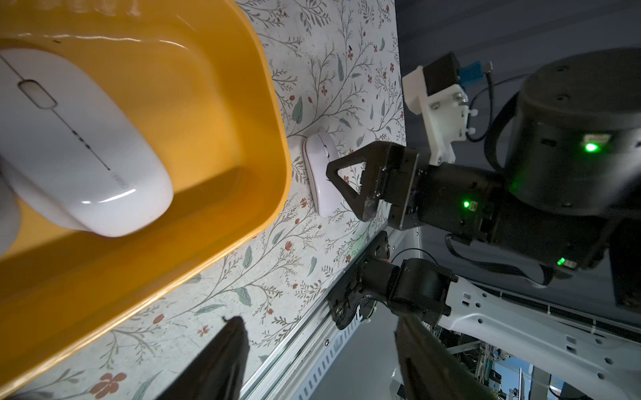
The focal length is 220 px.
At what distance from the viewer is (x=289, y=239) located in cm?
28.9

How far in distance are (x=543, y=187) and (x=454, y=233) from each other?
2.56 inches

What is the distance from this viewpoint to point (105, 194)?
134 millimetres

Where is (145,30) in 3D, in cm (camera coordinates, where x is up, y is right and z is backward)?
(11.3, -12.4, -15.9)

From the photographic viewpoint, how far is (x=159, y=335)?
190 mm

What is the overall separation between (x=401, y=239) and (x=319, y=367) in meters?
0.323

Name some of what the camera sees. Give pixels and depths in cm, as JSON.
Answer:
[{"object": "glossy white mouse", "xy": [79, 145], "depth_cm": 12.5}]

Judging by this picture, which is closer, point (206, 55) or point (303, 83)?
point (206, 55)

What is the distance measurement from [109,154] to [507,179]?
253mm

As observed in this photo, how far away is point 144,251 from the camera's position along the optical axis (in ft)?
0.536

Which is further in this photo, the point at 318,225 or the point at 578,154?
the point at 318,225

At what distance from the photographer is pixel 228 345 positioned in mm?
77

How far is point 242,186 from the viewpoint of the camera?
22.0 centimetres

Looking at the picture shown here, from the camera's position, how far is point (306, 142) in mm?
287

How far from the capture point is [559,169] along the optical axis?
116 millimetres

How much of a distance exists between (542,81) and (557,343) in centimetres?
29.0

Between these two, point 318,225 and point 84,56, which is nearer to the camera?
point 84,56

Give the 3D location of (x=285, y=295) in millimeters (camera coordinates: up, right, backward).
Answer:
(-117, -43, -293)
